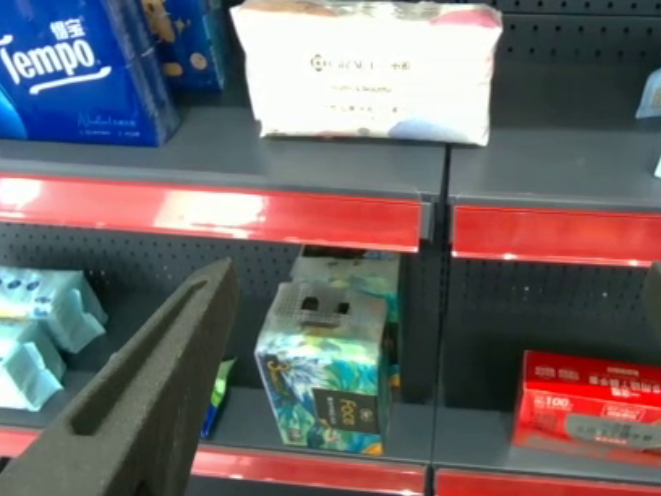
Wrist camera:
Is the teal box at (319, 349) found to the left or right of the red box at (601, 407) in this wrist-cam image?
A. right
B. left
B
Does the teal box at (319, 349) have a width below 0.2 m?
A. Yes
B. No
A
